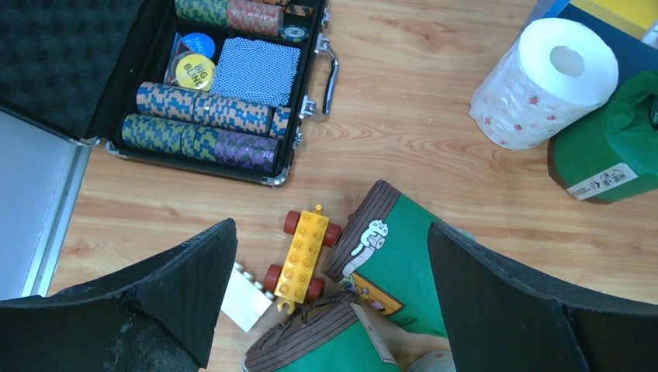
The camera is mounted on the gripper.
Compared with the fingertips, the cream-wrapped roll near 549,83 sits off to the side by 22.2 cm right.
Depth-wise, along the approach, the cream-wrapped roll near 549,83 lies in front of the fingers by 22.0 cm.
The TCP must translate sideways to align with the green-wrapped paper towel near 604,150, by 28.0 cm right.
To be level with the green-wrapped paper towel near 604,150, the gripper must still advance 16.8 cm.
